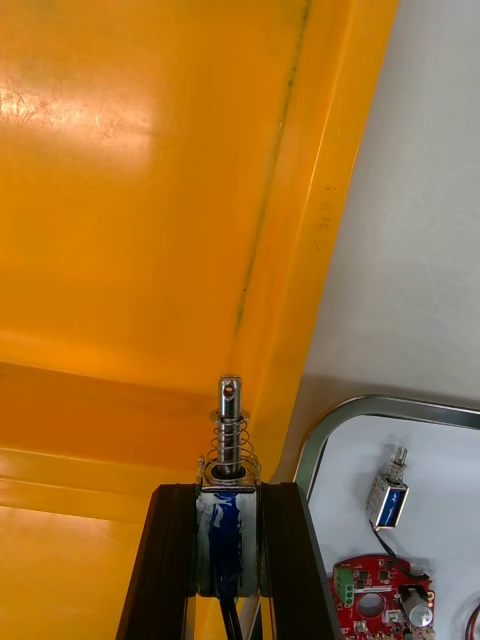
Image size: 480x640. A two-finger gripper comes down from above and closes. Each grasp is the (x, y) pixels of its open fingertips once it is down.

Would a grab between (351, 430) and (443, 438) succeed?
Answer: No

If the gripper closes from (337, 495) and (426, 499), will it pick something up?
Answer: Yes

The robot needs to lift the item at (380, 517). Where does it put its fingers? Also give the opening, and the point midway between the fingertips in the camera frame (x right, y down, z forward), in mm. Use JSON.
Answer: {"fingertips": [[357, 486], [411, 495]], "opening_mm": 38, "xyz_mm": [100, 117, 253]}

